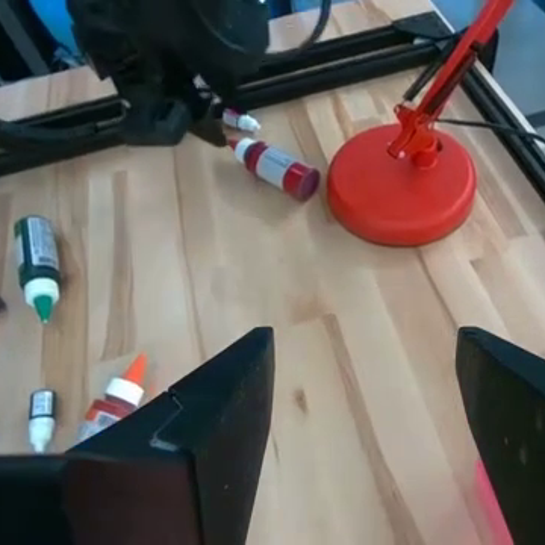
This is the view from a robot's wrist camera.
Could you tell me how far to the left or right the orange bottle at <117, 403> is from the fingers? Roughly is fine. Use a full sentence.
The arm's lateral step to align the jaws with the orange bottle at <117, 403> is 173 millimetres to the left.
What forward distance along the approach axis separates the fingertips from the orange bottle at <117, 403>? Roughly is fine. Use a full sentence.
For the fingertips to be even with the orange bottle at <117, 403>, the arm must advance 220 millimetres.
